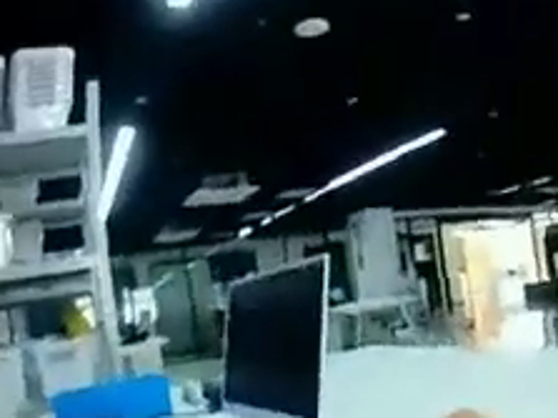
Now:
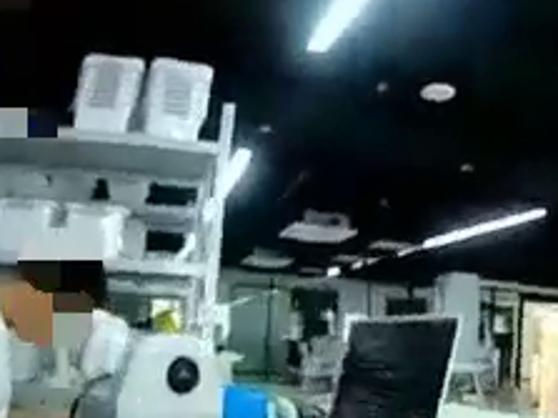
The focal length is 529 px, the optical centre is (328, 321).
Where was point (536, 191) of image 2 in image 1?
[430, 112]
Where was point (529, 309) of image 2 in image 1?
[447, 231]
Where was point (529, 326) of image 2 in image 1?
[451, 249]
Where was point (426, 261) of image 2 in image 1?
[335, 203]
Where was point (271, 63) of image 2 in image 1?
[136, 30]
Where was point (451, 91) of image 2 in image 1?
[324, 25]
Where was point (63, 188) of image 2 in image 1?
out of view
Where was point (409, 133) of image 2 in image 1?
[288, 76]
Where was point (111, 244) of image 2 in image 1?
[1, 254]
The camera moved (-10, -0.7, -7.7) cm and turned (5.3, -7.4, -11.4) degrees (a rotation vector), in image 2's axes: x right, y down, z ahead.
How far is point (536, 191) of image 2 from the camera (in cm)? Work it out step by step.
Match in image 1: (430, 112)
Lens distortion: too large to triangulate
Estimated depth ≈ 450.0 cm
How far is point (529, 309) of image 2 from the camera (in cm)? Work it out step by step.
Match in image 1: (447, 231)
Lens distortion: too large to triangulate
Estimated depth ≈ 533.1 cm
